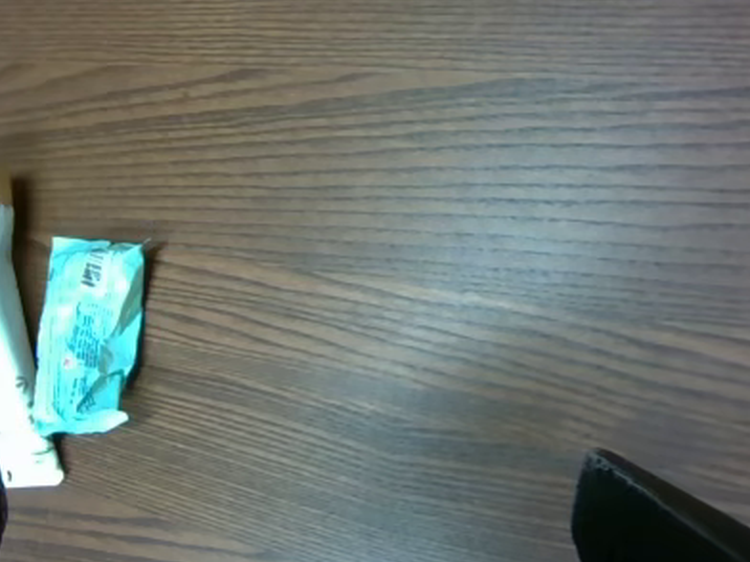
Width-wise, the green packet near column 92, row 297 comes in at 6 cm.
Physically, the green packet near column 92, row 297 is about 12 cm in length.
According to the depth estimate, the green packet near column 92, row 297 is 37 cm from the camera.
